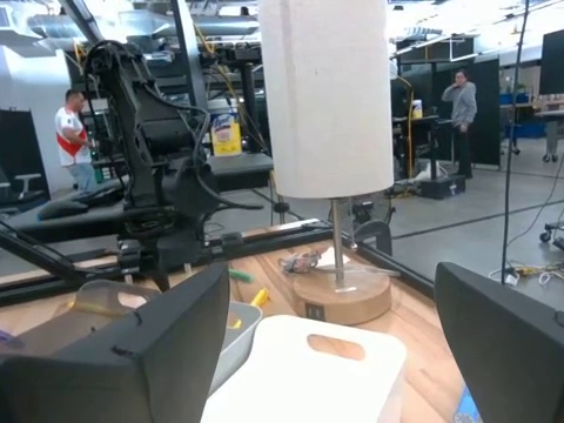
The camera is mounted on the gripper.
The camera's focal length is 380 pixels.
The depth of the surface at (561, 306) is 2.06 metres.
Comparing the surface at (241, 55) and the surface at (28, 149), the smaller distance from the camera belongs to the surface at (241, 55).
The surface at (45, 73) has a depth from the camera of 5.26 metres.
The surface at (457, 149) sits 4.83 metres from the camera.
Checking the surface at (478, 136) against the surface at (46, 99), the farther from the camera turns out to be the surface at (46, 99).
